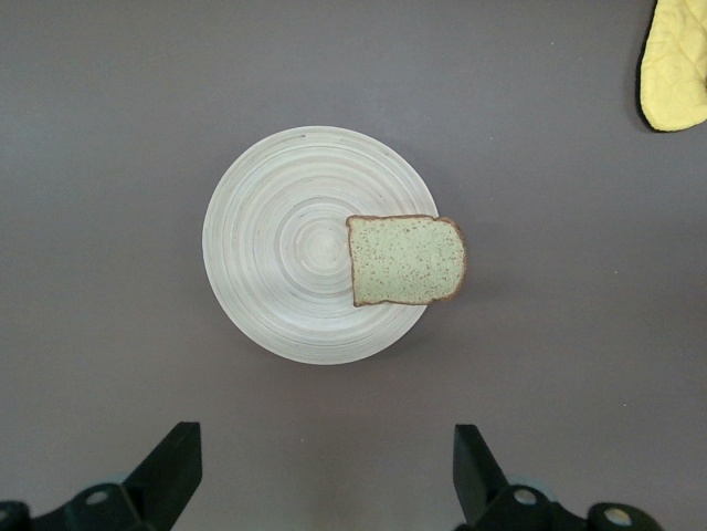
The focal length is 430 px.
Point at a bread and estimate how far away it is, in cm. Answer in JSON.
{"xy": [409, 259], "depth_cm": 51.8}
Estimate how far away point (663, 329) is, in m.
0.570
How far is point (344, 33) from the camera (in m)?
0.518
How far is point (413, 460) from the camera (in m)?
0.620
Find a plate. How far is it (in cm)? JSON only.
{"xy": [276, 232], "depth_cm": 55.5}
